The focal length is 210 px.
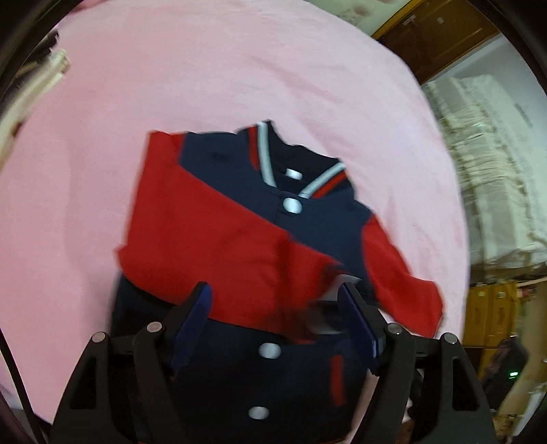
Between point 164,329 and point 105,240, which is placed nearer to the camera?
point 164,329

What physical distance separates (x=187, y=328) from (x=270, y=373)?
11.8 centimetres

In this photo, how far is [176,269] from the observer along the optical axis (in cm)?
14.1

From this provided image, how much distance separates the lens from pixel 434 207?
0.347m

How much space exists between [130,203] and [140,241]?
40 mm

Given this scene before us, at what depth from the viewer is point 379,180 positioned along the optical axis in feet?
0.921

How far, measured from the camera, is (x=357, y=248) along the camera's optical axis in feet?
0.726

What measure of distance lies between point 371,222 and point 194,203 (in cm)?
20.1

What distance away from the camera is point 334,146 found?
0.261 m

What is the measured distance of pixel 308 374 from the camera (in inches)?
6.48

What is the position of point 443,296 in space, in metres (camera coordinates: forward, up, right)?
(0.300, -0.129, 0.337)

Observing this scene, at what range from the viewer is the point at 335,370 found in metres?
0.178

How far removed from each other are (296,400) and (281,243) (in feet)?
0.506

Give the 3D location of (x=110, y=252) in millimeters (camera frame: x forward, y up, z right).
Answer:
(136, -18, -134)

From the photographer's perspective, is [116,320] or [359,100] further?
[359,100]

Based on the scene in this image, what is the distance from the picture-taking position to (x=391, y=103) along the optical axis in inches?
15.65

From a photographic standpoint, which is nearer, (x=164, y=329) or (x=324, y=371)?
(x=164, y=329)
